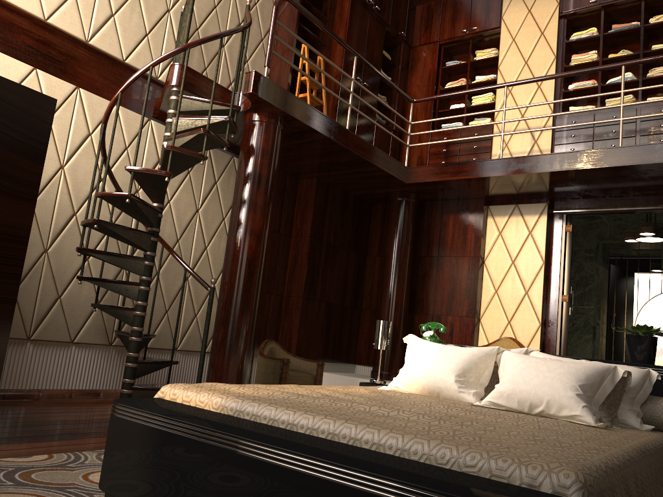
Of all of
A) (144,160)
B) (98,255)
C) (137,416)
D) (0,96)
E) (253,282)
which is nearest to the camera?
(137,416)

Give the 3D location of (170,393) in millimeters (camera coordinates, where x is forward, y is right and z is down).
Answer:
(2021, -566, 512)

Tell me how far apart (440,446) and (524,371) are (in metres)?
1.20

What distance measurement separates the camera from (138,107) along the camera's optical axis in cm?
453

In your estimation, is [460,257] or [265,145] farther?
[460,257]

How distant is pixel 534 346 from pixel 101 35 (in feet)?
14.7

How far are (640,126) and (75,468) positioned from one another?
524 cm

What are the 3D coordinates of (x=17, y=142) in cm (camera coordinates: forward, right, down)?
(252, -138, -47)

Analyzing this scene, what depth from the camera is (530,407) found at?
2.40 metres

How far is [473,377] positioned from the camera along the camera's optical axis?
267 cm

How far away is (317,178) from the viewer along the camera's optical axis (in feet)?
19.1

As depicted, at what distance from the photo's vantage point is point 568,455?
1.46 m

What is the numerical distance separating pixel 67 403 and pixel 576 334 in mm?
5403

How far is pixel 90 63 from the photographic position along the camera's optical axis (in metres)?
4.21

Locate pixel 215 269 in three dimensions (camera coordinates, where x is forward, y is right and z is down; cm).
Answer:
(504, -102, 18)

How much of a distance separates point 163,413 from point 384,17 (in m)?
5.72

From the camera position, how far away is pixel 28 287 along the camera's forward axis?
12.3ft

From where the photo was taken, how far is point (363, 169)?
17.6 ft

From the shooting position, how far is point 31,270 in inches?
149

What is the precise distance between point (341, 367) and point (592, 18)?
4455 millimetres

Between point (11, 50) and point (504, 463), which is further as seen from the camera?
point (11, 50)

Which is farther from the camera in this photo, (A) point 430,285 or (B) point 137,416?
(A) point 430,285

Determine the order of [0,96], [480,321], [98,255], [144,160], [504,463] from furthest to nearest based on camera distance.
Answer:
[480,321]
[144,160]
[98,255]
[0,96]
[504,463]
